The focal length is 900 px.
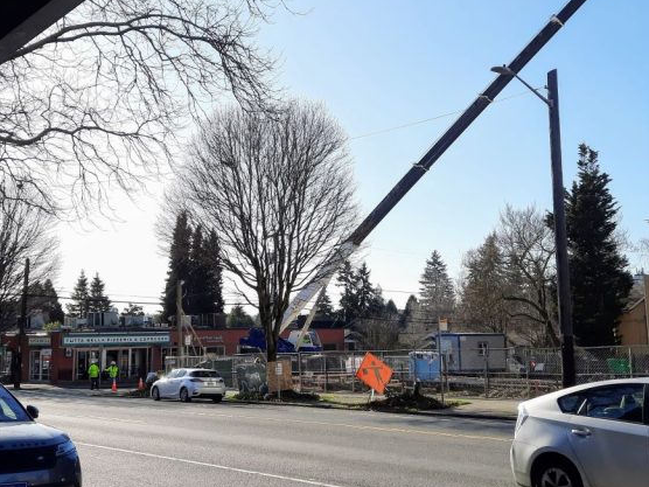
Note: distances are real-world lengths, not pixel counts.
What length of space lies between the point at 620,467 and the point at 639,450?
27cm

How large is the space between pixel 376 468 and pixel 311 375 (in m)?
26.7

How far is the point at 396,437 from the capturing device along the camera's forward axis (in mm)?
17889

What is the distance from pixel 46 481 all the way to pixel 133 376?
5827 cm

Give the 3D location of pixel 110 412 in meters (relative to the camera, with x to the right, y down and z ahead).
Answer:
(-6.57, 5.16, 27.69)

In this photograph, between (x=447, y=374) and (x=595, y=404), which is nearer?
(x=595, y=404)

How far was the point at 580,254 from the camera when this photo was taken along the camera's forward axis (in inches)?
2156

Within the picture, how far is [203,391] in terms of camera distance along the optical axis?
37.5m

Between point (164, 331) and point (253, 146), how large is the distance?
34.4m

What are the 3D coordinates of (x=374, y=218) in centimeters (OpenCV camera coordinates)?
(229, -116, 4200)

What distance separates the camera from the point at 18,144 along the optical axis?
15308 mm

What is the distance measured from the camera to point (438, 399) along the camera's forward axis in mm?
28747

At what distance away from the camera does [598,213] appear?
55.0 meters

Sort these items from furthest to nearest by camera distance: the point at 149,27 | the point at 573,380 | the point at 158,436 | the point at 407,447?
the point at 573,380, the point at 158,436, the point at 407,447, the point at 149,27

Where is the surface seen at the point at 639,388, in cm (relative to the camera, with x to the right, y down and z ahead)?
(311, 143, 913)

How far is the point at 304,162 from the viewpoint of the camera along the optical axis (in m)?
37.3

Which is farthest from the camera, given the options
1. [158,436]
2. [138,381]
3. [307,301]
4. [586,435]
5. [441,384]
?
[138,381]

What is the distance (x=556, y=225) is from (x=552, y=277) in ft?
119

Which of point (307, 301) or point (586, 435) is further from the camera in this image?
point (307, 301)

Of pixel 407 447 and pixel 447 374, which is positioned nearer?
pixel 407 447

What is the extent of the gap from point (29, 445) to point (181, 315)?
1746 inches

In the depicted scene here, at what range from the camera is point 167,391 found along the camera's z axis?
126ft

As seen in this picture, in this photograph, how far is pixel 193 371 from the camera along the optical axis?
38.3 meters
